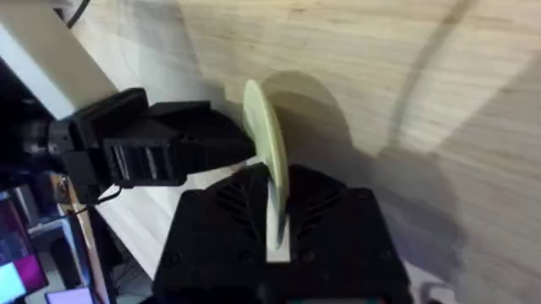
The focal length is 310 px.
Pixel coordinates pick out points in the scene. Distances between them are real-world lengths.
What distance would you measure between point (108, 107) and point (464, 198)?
0.766 feet

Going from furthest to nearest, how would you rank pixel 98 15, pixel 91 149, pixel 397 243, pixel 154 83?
pixel 98 15 → pixel 154 83 → pixel 91 149 → pixel 397 243

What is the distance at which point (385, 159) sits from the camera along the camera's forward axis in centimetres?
17.9

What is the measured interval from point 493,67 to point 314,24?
0.319ft

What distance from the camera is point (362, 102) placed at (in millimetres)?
180

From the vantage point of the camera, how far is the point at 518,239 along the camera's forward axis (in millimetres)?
143

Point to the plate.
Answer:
(265, 144)

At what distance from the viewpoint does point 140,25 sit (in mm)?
344

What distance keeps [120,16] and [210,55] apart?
0.609 ft

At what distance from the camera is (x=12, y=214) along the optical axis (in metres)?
1.50

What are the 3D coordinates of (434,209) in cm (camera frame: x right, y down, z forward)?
(8.6, 3.3, 16.7)

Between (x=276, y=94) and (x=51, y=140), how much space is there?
175 mm

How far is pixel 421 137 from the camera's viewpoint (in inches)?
6.35

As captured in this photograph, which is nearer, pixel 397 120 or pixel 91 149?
pixel 397 120

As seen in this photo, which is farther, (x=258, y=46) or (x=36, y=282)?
(x=36, y=282)

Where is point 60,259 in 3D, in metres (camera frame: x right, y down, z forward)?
(-1.532, 0.806, 2.214)

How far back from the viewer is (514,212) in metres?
0.14

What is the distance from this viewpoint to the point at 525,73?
12.5 centimetres
